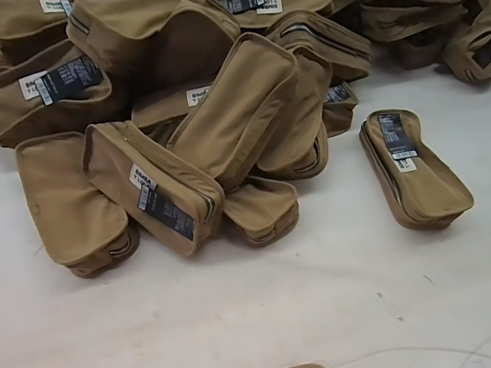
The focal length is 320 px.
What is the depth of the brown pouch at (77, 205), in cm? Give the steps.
Opposite edges: (35, 138), (108, 266)
Real span ≈ 18.4 cm
Apparent span = √((108 − 35)² + (266 − 138)²) = 147 px
Distance = focal length × real span / apparent span = 320 × 18.4 / 147 = 40.1 cm
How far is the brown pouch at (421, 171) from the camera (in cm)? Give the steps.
Opposite edges: (369, 114), (446, 227)
Real span ≈ 19.9 cm
Apparent span = √((446 − 369)² + (227 − 114)²) = 137 px
Distance = focal length × real span / apparent span = 320 × 19.9 / 137 = 46.5 cm
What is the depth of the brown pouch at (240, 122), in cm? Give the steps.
Opposite edges: (282, 47), (200, 169)
Real span ≈ 18.2 cm
Apparent span = √((282 − 200)² + (169 − 47)²) = 147 px
Distance = focal length × real span / apparent span = 320 × 18.2 / 147 = 39.6 cm
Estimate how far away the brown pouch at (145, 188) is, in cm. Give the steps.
Opposite edges: (84, 133), (218, 226)
Real span ≈ 19.5 cm
Apparent span = √((218 − 84)² + (226 − 133)²) = 163 px
Distance = focal length × real span / apparent span = 320 × 19.5 / 163 = 38.3 cm
